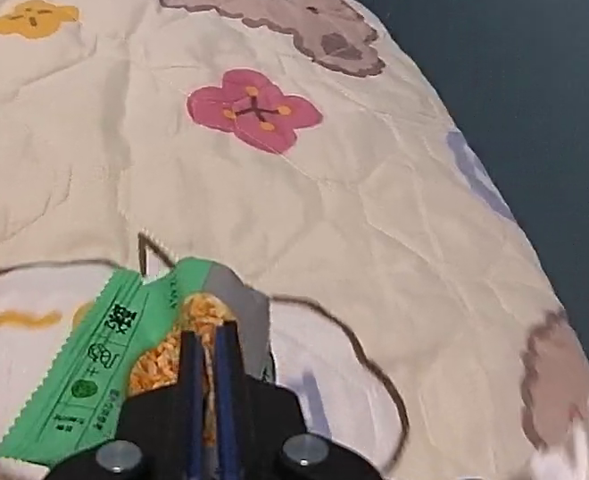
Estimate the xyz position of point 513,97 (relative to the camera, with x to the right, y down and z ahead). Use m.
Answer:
(0.390, -0.238, 0.885)

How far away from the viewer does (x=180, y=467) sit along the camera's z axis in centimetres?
8.2

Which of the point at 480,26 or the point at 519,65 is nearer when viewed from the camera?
the point at 519,65

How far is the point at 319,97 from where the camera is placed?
372mm

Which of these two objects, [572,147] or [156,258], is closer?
[156,258]

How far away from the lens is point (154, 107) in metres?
0.320

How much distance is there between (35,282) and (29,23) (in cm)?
22.3

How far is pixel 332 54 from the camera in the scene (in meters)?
0.421

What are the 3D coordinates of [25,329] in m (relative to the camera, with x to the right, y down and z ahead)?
(-0.110, 0.039, 0.206)

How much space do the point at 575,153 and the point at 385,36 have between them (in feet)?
1.352

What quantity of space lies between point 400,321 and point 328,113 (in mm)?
160

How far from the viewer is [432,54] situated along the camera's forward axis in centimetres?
112.5

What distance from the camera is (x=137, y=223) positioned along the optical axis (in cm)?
26.4

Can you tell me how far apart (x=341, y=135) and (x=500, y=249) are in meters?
0.127

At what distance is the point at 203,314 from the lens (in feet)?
0.447

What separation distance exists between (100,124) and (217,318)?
20.6 centimetres

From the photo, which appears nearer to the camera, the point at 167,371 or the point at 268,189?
the point at 167,371

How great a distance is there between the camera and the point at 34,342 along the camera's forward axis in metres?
0.204

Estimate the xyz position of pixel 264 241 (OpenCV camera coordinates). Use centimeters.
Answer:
(-1.5, 0.1, 27.9)

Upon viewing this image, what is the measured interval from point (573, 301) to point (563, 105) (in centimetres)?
29.5

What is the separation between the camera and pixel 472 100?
99.2cm

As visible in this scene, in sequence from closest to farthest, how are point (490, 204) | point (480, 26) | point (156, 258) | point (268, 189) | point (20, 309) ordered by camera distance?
point (20, 309), point (156, 258), point (268, 189), point (490, 204), point (480, 26)

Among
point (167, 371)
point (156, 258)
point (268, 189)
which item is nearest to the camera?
point (167, 371)
